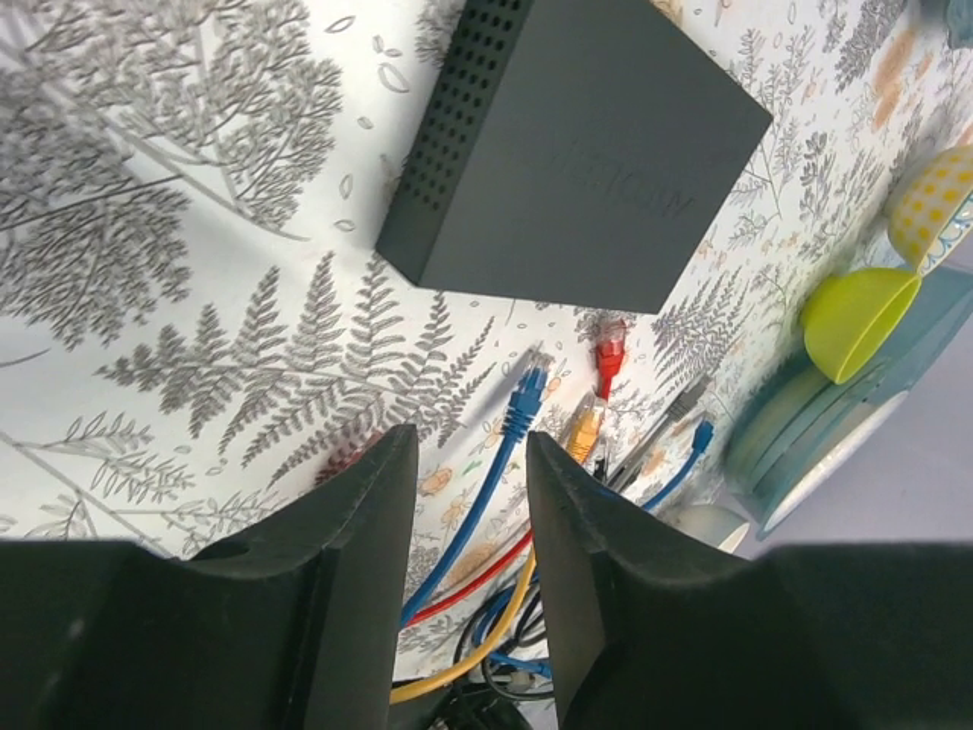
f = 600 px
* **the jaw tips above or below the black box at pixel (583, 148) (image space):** below
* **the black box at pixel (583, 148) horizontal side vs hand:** right
